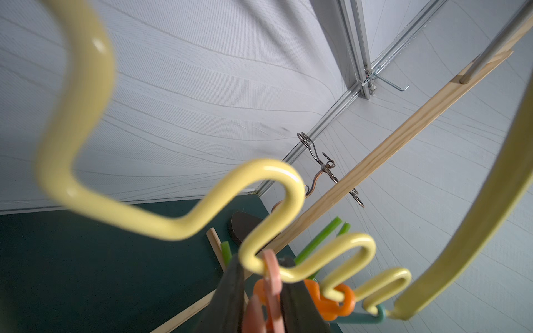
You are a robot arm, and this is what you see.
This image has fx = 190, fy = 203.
Compute the distance between the fingertips and the pink clothespin at (272, 276). 2.3 centimetres
